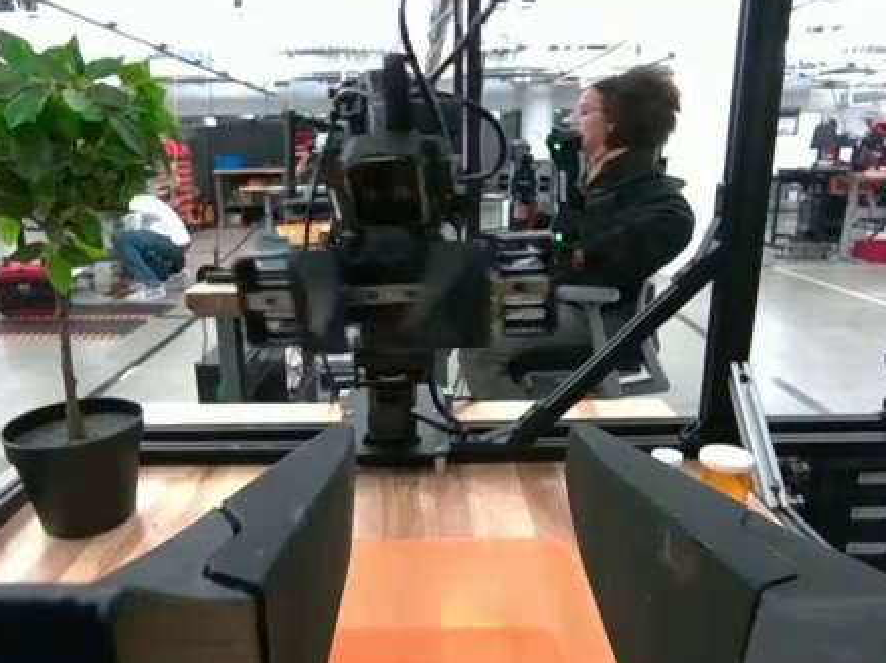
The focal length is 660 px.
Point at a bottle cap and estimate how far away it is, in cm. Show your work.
Position in the image: (725, 459)
Edge pixels: (698, 459), (753, 459)
Apparent size = 753 - 698 = 55 px
Actual size: about 4.7 cm
Distance = focal length * actual size / apparent size = 660 * 4.7 / 55 = 56.4 cm
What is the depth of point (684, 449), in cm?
73.0
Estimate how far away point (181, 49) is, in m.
4.74
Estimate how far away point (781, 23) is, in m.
0.61
